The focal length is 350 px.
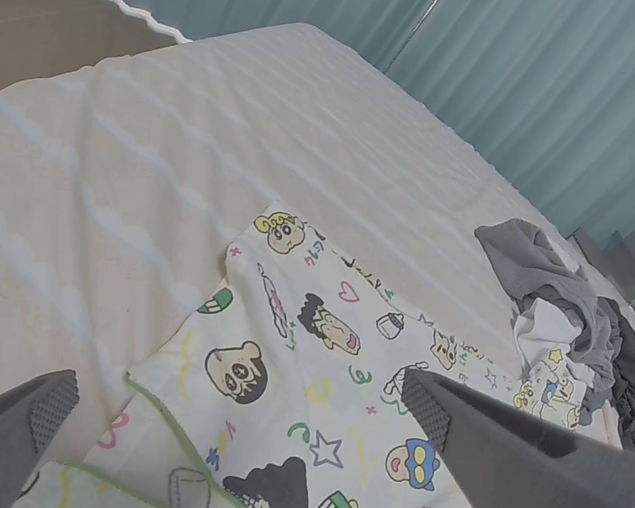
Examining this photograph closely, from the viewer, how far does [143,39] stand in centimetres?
125.1

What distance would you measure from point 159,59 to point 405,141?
53.6cm

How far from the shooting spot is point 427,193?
0.62 metres

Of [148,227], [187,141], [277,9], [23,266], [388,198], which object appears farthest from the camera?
[277,9]

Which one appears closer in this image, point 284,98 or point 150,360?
point 150,360

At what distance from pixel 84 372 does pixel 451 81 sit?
5.048 ft

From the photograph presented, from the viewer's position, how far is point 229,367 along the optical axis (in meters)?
0.20

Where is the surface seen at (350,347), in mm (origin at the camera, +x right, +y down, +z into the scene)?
(28, 76, 289)

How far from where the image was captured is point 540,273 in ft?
1.80

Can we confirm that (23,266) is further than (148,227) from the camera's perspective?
No

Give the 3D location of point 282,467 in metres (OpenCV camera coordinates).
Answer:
(-0.015, 0.118, 0.181)

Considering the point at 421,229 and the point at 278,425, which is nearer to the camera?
the point at 278,425

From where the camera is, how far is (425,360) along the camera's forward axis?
332 mm

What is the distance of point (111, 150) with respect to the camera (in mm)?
250

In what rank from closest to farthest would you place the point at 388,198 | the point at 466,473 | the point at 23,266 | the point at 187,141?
the point at 466,473
the point at 23,266
the point at 187,141
the point at 388,198

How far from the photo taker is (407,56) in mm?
1280

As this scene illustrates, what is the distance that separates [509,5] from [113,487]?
162.7 centimetres

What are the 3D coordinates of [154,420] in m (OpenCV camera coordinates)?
(-0.076, 0.085, 0.154)

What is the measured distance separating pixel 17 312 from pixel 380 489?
25.4 centimetres

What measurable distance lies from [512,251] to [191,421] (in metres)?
0.59

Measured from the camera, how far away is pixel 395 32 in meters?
1.23

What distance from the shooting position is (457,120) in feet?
4.61

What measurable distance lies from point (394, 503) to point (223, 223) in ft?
0.81
